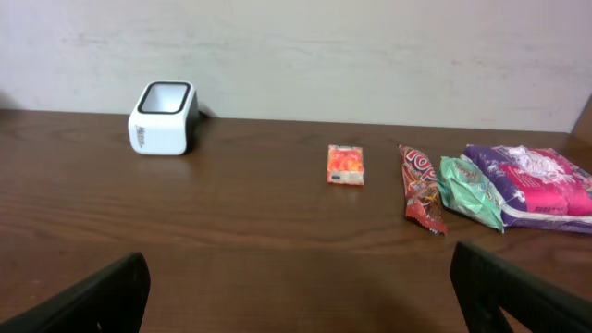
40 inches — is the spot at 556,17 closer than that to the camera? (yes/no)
Yes
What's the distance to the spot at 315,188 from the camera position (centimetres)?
About 41.7 centimetres
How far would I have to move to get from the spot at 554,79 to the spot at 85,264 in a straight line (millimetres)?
About 783 millimetres
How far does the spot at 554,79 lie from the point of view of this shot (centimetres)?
About 55.3 centimetres
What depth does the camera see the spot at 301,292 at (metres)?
About 0.275 metres
